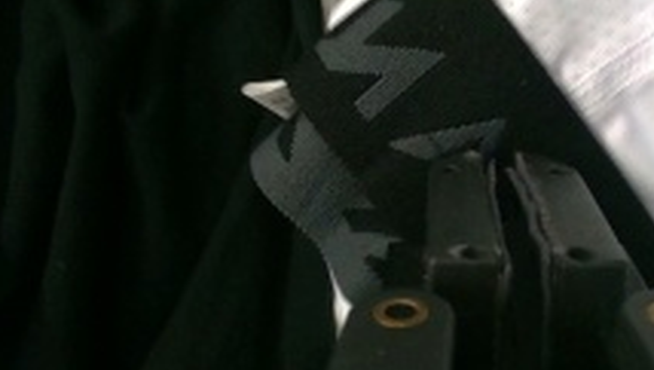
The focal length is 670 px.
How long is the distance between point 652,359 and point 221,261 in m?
0.203

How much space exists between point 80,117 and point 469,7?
0.184 meters

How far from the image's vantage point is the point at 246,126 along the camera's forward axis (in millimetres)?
267

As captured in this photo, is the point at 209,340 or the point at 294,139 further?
the point at 209,340

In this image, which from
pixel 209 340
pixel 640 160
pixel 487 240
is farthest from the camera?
pixel 209 340

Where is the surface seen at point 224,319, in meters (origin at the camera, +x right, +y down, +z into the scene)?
(-0.036, 0.049, 0.252)

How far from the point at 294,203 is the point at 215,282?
4.77 inches

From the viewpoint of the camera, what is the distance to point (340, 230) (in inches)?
5.36

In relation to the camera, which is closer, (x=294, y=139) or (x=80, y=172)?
(x=294, y=139)

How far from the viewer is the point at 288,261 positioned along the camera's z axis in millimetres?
253

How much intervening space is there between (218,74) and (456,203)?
0.654 ft

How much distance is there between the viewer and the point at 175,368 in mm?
255

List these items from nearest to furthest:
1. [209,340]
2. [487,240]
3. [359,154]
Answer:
[487,240], [359,154], [209,340]

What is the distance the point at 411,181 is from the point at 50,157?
0.603 feet

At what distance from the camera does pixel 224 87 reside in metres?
0.273

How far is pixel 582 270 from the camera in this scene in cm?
7.3

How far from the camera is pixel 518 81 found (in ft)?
0.377

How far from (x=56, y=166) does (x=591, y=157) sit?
216 mm

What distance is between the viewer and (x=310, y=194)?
13.8cm

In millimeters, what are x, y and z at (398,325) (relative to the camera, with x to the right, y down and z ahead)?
(8, 15, 70)

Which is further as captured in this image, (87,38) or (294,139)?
(87,38)

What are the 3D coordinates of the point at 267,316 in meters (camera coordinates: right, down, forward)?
(-0.021, 0.048, 0.252)

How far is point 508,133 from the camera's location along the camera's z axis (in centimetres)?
11.8
